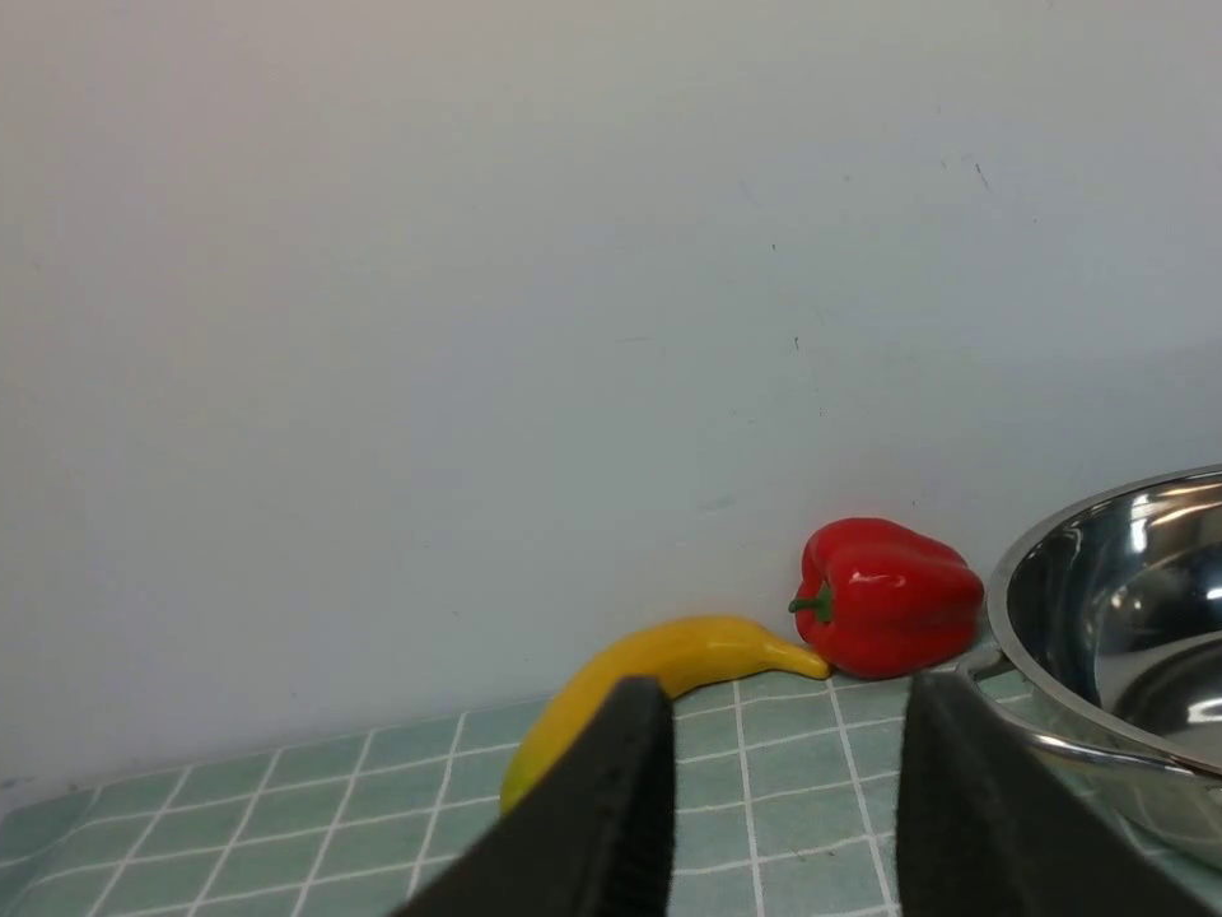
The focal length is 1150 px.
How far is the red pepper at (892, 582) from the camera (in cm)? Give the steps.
Actual size ≈ 7.9 cm
Endpoints: (868, 677), (906, 528)
Size in pixels = √((906 − 868)² + (677 − 528)²) = 154 px
Depth = focal length × actual size / size in pixels = 1150 × 7.9 / 154 = 59.0 cm
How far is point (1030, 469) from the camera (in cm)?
62.8
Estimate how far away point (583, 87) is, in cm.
52.6
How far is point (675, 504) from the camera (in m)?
0.616
